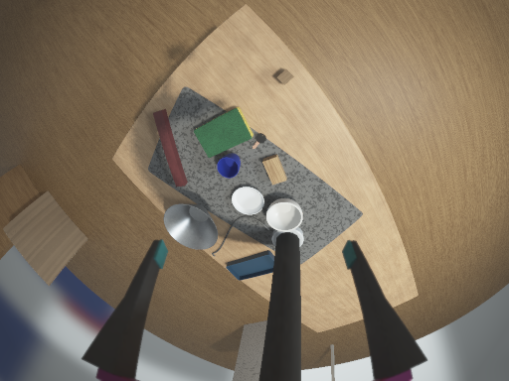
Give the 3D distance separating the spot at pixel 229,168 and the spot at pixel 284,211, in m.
0.185 m
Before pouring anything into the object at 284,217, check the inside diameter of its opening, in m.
0.081 m
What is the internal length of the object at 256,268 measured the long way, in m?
0.167 m
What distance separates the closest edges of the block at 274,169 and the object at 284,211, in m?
0.039 m
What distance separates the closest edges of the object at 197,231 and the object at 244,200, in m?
0.065 m
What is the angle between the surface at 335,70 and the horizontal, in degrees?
0 degrees
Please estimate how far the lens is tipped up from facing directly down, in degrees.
31 degrees
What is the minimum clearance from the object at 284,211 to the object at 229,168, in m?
0.112 m
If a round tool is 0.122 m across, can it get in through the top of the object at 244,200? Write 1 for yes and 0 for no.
0
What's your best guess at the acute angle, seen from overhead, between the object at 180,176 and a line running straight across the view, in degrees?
80 degrees
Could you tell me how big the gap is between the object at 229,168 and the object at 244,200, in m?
0.047 m
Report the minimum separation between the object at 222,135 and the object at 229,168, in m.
0.010 m
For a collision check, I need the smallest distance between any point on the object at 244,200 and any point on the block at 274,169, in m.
0.040 m
